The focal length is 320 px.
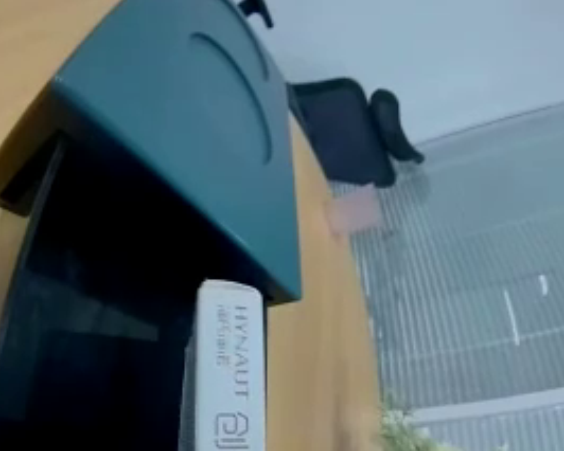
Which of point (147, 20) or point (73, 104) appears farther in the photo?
point (147, 20)

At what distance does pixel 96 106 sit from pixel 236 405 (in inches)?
3.73

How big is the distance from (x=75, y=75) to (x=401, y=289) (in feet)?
3.283

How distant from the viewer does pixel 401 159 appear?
3.877 feet

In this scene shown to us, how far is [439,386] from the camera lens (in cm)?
71.1

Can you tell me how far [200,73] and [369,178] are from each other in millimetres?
1018

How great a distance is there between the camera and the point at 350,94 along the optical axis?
1.280 m

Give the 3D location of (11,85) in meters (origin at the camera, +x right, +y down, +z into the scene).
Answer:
(-0.123, -0.076, 0.121)

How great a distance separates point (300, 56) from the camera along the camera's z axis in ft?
4.352

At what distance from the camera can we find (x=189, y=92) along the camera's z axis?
0.134 m

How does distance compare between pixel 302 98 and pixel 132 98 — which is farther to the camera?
pixel 302 98

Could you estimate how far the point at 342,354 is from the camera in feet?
1.543

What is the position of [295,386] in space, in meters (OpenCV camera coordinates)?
(0.018, 0.157, 0.292)

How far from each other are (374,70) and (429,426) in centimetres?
126.4

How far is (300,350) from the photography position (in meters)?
0.323

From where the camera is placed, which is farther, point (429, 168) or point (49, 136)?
point (429, 168)

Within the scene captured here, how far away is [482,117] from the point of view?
1.302 metres

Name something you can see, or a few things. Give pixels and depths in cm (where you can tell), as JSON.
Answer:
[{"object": "bandage box", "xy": [227, 399], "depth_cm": 8.2}, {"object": "open dark box", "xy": [73, 365]}]
